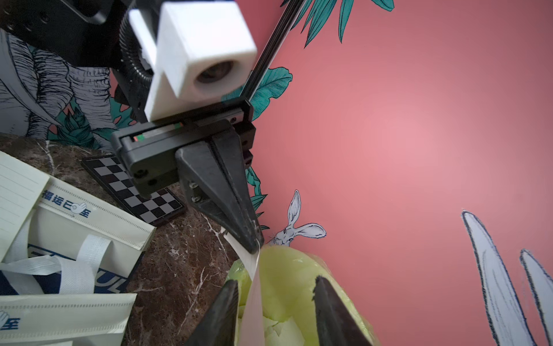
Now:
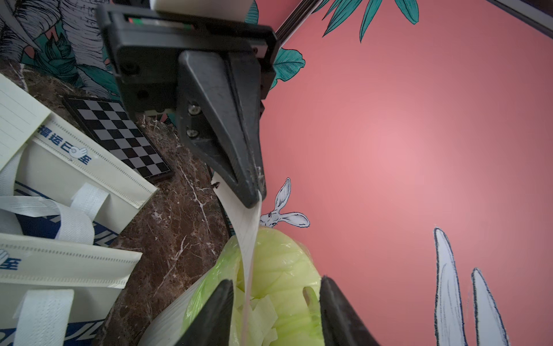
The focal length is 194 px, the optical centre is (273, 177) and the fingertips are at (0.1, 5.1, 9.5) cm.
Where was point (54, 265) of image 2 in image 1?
[52, 319]
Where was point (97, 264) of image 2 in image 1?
[93, 312]
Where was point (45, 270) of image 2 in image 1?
[44, 325]
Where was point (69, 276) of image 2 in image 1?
[68, 328]
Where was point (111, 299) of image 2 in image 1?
[115, 345]
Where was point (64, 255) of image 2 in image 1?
[60, 307]
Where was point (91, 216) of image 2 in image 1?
[95, 265]
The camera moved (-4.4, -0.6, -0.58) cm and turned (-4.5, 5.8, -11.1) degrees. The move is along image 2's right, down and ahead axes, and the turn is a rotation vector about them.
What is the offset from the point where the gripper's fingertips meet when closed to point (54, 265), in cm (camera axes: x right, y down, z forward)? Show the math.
In image 1: (52, 319)
Lens distortion: small
With the camera's turn undone = (52, 319) rotated by (4.5, -5.8, 11.1) degrees = (-12, 264)
Parallax in x = -12 - 54 = -66 px
Pixels from centre = -12 - 273 = -285 px
Depth = (focal length * move right - pixels from centre * move ahead) / parallax = (194 * (-4.4) - (-285) * (-0.58)) / (-66) = (-853.6 - 165.3) / (-66) = -1018.9 / (-66) = 15.4 cm
Right of the camera ~ -17.5 cm
Down from the camera ~ 6.5 cm
From the fingertips = (right, down, depth) - fingertips = (-17.5, 6.5, 15.4) - (0.1, 5.1, 9.5) = (-17.6, 1.4, 5.9) cm
Between the fingers? no
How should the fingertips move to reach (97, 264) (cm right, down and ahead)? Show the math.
In image 1: (93, 312)
Lens distortion: small
With the camera's turn undone = (93, 312) rotated by (4.5, -5.8, 11.1) degrees = (39, 263)
Parallax in x = 39 - 97 = -58 px
Pixels from centre = 39 - 273 = -234 px
Depth = (focal length * move right - pixels from centre * move ahead) / parallax = (194 * (-4.4) - (-234) * (-0.58)) / (-58) = (-853.6 - 135.72) / (-58) = -989.32 / (-58) = 17.1 cm
Right of the camera ~ -15.6 cm
Down from the camera ~ 7.2 cm
From the fingertips = (right, down, depth) - fingertips = (-15.6, 7.2, 17.1) - (0.1, 5.1, 9.5) = (-15.7, 2.1, 7.6) cm
Between the fingers? no
